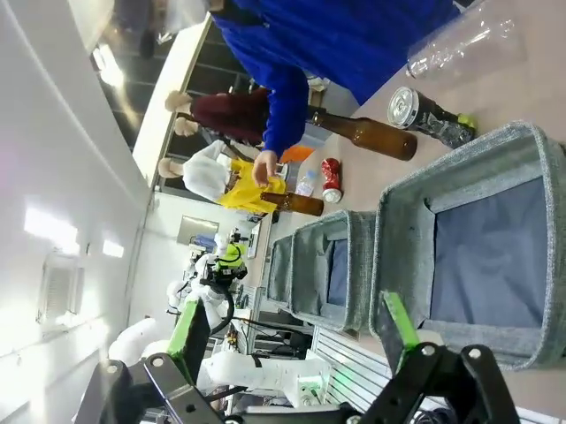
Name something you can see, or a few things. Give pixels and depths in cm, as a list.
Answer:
- dark can (429,116): 36.9 cm

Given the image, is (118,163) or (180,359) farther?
(118,163)

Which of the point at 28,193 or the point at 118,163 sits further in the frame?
the point at 118,163

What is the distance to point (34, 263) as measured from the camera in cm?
203.8

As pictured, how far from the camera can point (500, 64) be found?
1.138 ft

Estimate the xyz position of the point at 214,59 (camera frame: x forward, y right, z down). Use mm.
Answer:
(4004, -962, -2194)

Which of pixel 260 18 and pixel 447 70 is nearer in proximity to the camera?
pixel 447 70

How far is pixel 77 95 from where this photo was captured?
7.896 ft

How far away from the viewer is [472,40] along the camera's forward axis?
404mm

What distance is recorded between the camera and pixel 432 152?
0.495 m

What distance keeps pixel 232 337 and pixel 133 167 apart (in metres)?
3.305

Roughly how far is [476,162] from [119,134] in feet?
14.279

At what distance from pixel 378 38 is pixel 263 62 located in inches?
11.92

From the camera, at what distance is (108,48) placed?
2704 mm

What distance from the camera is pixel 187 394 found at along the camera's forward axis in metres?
0.081

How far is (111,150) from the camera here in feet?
11.851

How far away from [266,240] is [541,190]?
2.261 m

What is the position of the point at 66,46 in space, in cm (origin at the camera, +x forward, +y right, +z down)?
(196.1, -180.5, -143.1)
